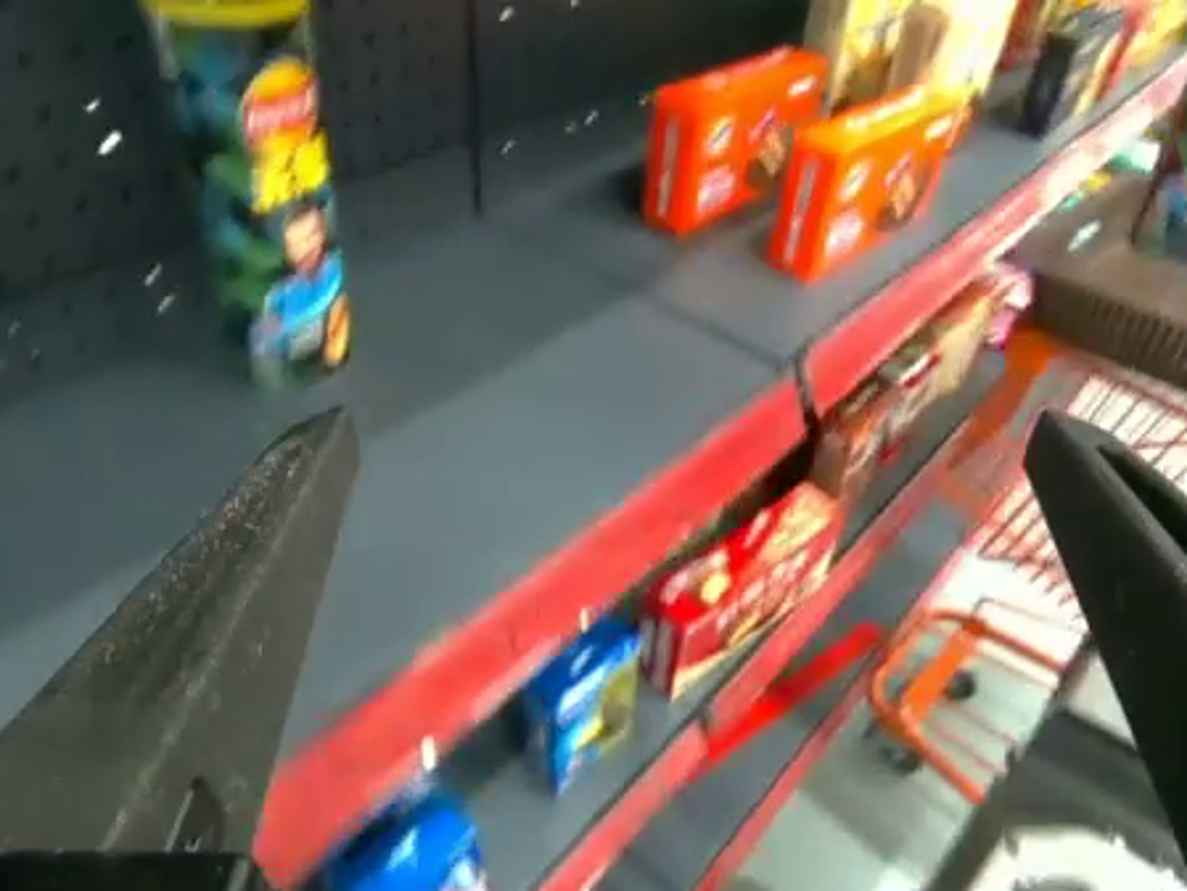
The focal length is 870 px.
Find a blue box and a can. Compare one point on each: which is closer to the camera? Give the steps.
Blue box: pixel (580, 696), depth ≈ 66.2 cm
Can: pixel (233, 43), depth ≈ 31.7 cm
Comparison: 31.7 < 66.2
Answer: can
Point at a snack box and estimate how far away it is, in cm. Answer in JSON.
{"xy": [725, 115], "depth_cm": 57.6}
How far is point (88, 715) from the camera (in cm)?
7.4
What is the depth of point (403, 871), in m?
0.550
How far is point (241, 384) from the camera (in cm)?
44.5
